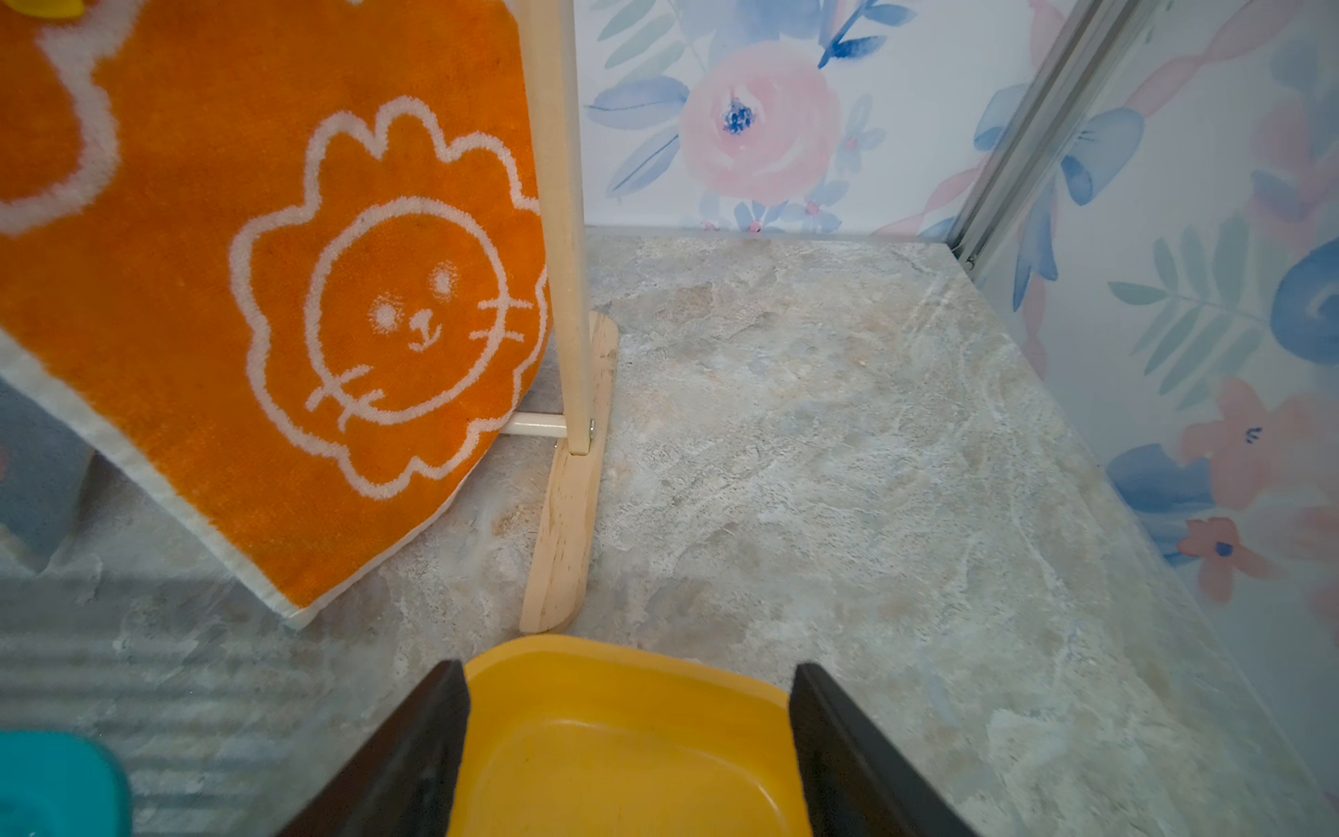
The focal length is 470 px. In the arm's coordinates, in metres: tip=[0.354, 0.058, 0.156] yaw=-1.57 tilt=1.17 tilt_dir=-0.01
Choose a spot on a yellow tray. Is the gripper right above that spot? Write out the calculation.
Yellow tray: pixel (616, 739)
Spot straight below the gripper: (633, 774)
Offset right in the picture ≈ -0.008 m
Offset up in the picture ≈ 0.012 m
Picture right, in the arm's axes = (cos(yaw), sin(yaw)) = (cos(-1.57), sin(-1.57)) = (0.001, -1.000)
Picture up, in the arm's axes = (-sin(yaw), cos(yaw)) = (1.000, 0.001)
Move = offset right × picture right + offset up × picture up = -0.008 × (0.001, -1.000) + 0.012 × (1.000, 0.001) = (0.012, 0.008) m
Goal = tip + move = (0.354, 0.058) + (0.012, 0.008) = (0.366, 0.066) m
Length of the move = √(0.012² + 0.008²) = 0.014 m
Lined up (within 0.02 m)? 0.014 < 0.02, so yes
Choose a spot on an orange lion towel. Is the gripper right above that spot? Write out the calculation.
Orange lion towel: pixel (276, 298)
Spot straight below the gripper: (633, 774)
Offset right in the picture ≈ -0.125 m
Offset up in the picture ≈ 0.109 m
Picture right, in the arm's axes = (cos(yaw), sin(yaw)) = (cos(-1.57), sin(-1.57)) = (0.001, -1.000)
Picture up, in the arm's axes = (-sin(yaw), cos(yaw)) = (1.000, 0.001)
Move = offset right × picture right + offset up × picture up = -0.125 × (0.001, -1.000) + 0.109 × (1.000, 0.001) = (0.109, 0.125) m
Goal = tip + move = (0.354, 0.058) + (0.109, 0.125) = (0.463, 0.183) m
Length of the move = √(0.109² + 0.125²) = 0.166 m
Lined up (within 0.02 m)? 0.166 ≥ 0.02, so no
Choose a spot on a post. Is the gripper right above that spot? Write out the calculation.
Post: pixel (546, 77)
Spot straight below the gripper: (633, 774)
Offset right in the picture ≈ -0.032 m
Offset up in the picture ≈ 0.149 m
Picture right, in the arm's axes = (cos(yaw), sin(yaw)) = (cos(-1.57), sin(-1.57)) = (0.001, -1.000)
Picture up, in the arm's axes = (-sin(yaw), cos(yaw)) = (1.000, 0.001)
Move = offset right × picture right + offset up × picture up = -0.032 × (0.001, -1.000) + 0.149 × (1.000, 0.001) = (0.149, 0.032) m
Goal = tip + move = (0.354, 0.058) + (0.149, 0.032) = (0.503, 0.090) m
Length of the move = √(0.149² + 0.032²) = 0.152 m
Lined up (within 0.02 m)? 0.152 ≥ 0.02, so no
